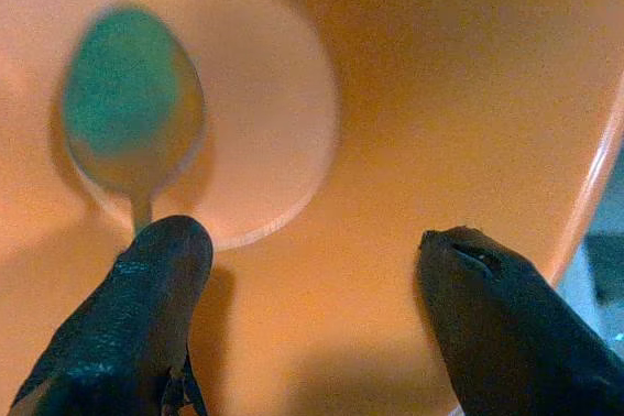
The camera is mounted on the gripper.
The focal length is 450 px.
<question>How wide does the spoon measure? Tell me briefly.</question>
<answer>Roughly 49 mm.</answer>
<question>What's the z-distance of the spoon from the camera? Tell me briefly.</question>
<answer>Looks like 141 mm.</answer>
